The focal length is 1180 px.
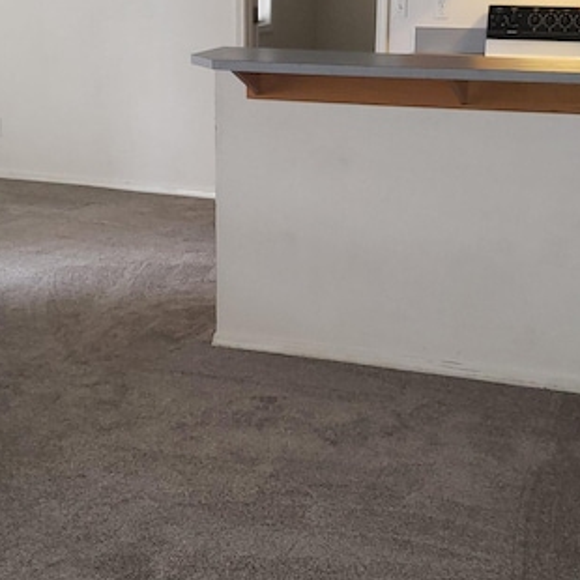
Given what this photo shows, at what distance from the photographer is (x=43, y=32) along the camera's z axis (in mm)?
7235

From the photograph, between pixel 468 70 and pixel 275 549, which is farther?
pixel 468 70

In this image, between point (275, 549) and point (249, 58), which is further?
point (249, 58)

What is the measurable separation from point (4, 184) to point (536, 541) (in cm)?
525

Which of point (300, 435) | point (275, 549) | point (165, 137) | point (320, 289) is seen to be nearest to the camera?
point (275, 549)

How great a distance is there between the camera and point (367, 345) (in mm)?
4178

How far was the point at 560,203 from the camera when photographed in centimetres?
382

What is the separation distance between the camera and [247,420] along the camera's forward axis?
12.1ft

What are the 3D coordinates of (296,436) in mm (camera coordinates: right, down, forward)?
(19, 440, 3552)

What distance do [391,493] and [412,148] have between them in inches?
50.8

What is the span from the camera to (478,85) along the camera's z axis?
382cm

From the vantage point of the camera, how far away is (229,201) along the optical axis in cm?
427

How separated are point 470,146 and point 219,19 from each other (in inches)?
124

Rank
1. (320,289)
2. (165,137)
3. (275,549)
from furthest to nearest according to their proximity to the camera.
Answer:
(165,137), (320,289), (275,549)

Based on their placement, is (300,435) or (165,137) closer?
(300,435)

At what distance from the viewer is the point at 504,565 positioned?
281 centimetres

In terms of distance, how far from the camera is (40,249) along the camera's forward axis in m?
5.78

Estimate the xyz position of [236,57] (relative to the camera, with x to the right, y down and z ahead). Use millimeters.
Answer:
(-183, -797, 4040)

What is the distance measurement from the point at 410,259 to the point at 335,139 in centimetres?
48

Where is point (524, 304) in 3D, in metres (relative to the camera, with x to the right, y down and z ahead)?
(0.78, 0.05, 3.94)

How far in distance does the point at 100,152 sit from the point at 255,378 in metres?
3.61

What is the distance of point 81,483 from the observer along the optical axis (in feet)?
10.6

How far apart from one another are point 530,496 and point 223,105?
1.79 meters
